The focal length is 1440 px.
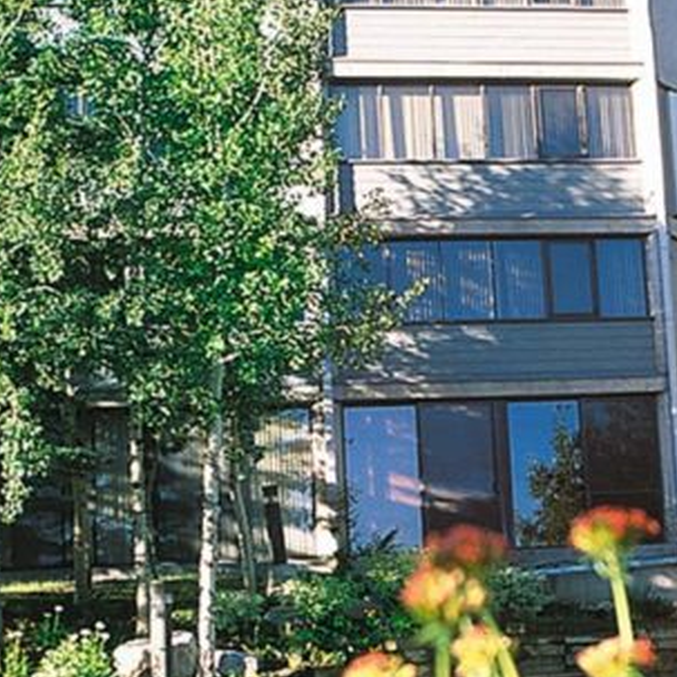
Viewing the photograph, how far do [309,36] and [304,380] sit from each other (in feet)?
21.7

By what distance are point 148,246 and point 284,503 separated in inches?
299

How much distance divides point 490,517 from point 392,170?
6.11 meters

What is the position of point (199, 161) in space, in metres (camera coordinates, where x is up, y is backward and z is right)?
(1.95, -16.19, -1.54)

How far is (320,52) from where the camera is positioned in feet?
60.2

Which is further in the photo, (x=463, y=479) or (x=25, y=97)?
(x=463, y=479)

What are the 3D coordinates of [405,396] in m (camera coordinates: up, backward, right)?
(-0.96, -23.73, 1.11)

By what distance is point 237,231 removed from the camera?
16059 millimetres

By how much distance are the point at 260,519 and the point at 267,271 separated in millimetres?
8203

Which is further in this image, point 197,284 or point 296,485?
point 296,485

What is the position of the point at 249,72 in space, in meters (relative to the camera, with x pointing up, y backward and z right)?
(2.97, -16.44, -1.00)

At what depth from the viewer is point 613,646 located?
7.70 feet

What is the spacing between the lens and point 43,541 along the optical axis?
23852mm

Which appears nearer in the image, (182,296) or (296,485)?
(182,296)

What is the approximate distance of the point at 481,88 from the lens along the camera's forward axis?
999 inches

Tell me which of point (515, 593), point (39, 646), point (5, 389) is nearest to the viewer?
point (5, 389)

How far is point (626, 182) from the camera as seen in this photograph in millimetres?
25294

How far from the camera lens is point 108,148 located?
16.7 metres

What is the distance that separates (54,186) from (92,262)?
2375 millimetres

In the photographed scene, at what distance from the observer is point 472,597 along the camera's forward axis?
2119 mm

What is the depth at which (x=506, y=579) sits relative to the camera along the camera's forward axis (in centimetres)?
2075

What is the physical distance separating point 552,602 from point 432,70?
9.44 meters

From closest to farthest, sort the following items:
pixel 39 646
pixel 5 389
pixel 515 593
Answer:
1. pixel 5 389
2. pixel 39 646
3. pixel 515 593
